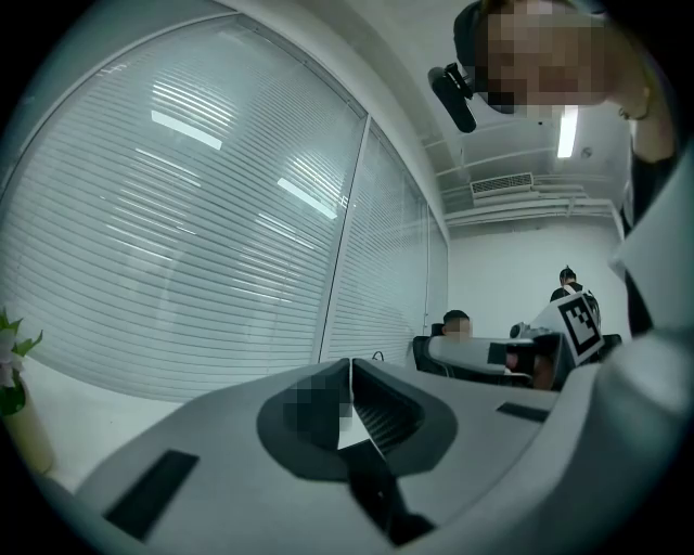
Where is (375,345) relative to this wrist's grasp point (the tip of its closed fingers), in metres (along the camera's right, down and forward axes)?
(0.138, 0.281, 0.667)

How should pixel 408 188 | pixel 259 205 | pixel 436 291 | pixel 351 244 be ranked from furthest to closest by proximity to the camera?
1. pixel 436 291
2. pixel 408 188
3. pixel 351 244
4. pixel 259 205

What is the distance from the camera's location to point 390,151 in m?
1.056

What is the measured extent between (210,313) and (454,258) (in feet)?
9.076

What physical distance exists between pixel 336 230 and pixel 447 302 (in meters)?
2.115

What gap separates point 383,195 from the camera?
0.904 metres

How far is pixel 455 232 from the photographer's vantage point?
2.321 meters

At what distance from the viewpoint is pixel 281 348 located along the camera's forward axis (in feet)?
1.476

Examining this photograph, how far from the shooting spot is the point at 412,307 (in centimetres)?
111.3

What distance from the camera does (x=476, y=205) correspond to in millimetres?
1786

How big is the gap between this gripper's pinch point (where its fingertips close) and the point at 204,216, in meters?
0.436

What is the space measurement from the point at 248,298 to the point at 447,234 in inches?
103.75

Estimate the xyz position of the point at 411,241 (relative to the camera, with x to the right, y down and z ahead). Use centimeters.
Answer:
(48.7, -27.9, 116.2)

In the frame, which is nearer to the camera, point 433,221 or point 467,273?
point 433,221

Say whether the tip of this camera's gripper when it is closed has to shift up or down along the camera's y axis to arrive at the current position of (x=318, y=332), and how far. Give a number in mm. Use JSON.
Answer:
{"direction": "down", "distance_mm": 130}

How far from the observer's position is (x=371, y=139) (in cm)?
86.9

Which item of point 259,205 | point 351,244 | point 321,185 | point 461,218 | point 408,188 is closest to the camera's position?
point 259,205

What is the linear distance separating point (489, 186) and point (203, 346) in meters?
2.851

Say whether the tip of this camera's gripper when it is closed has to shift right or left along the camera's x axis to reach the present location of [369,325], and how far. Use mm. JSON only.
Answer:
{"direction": "right", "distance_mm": 98}

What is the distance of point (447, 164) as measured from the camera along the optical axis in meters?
1.895

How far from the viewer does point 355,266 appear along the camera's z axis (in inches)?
27.05

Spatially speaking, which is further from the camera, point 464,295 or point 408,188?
point 464,295

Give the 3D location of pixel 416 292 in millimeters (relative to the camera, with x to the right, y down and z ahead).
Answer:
(536, 105, 1187)

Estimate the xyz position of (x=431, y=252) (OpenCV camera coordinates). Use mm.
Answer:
(850, -265, 1529)

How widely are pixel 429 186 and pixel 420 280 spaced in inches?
49.50

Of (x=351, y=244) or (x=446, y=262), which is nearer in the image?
(x=351, y=244)

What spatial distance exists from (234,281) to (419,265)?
1.237 m
